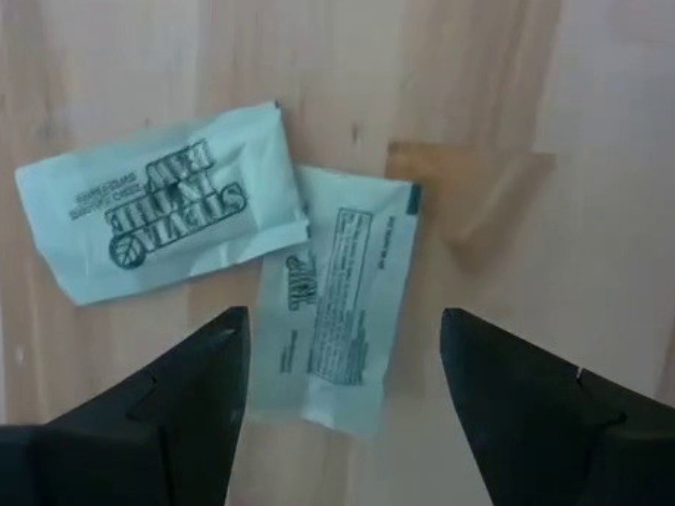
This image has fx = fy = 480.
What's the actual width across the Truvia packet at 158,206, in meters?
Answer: roughly 0.03 m
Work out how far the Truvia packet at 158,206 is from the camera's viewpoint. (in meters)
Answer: roughly 0.11 m
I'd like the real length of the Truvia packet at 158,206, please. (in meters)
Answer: roughly 0.06 m
